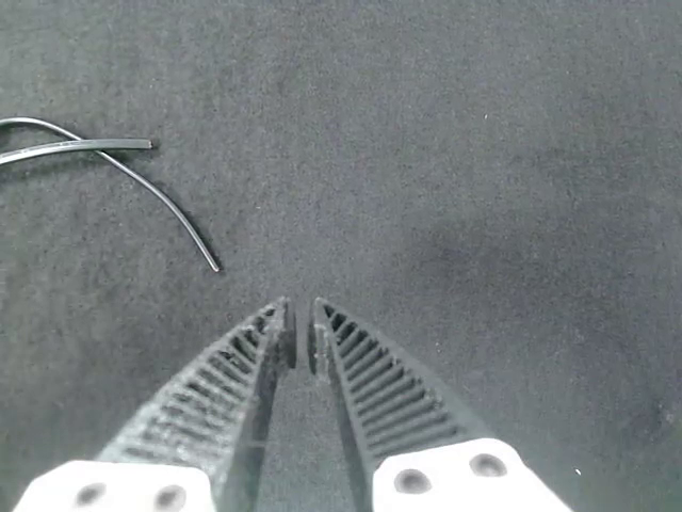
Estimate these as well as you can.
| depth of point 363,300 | 0.209 m. |
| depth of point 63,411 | 0.203 m. |
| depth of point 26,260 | 0.210 m. |
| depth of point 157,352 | 0.206 m. |
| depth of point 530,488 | 0.073 m. |
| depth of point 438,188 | 0.215 m. |
